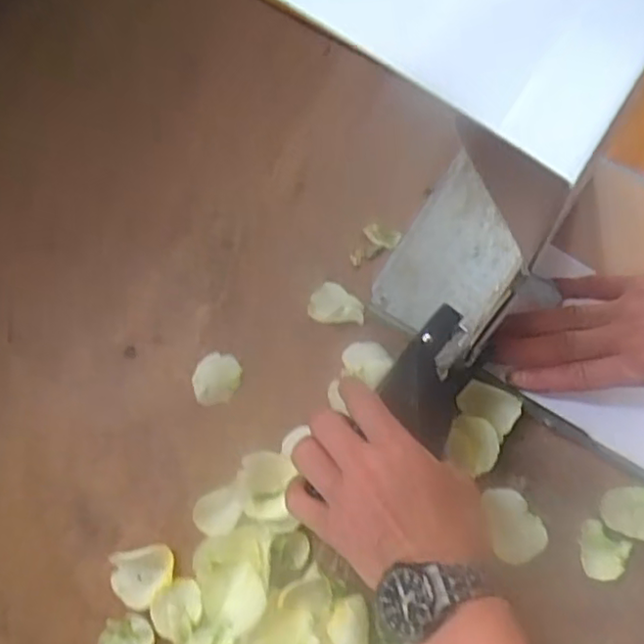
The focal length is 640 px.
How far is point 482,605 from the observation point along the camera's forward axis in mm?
336

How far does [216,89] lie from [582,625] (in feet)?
1.608

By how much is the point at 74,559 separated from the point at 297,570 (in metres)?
0.157

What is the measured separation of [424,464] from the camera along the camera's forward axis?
1.257 ft

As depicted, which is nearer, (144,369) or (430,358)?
(430,358)

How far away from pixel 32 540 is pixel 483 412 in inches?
13.20

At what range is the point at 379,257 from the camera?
0.518m

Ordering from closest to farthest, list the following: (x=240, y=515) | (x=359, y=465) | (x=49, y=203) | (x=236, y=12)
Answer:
(x=359, y=465) → (x=240, y=515) → (x=236, y=12) → (x=49, y=203)

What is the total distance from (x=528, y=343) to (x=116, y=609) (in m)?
0.341

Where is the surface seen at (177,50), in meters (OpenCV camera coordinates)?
(-0.115, -0.217, 0.511)

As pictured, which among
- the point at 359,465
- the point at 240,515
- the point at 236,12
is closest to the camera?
the point at 359,465

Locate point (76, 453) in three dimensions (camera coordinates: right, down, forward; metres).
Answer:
(-0.182, 0.098, 0.476)

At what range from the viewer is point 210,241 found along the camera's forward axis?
527mm

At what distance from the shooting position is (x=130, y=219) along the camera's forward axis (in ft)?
1.751

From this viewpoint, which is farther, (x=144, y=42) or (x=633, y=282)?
(x=144, y=42)

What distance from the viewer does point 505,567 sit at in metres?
0.442

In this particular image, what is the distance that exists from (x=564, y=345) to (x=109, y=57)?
41.9 cm

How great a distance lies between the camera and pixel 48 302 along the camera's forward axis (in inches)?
19.90

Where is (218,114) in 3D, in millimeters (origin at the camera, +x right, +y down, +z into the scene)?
(-87, -176, 542)

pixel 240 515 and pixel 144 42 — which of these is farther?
pixel 144 42

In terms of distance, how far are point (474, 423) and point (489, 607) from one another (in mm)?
156

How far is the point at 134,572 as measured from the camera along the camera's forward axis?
0.445m

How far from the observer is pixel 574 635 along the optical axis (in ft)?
1.434
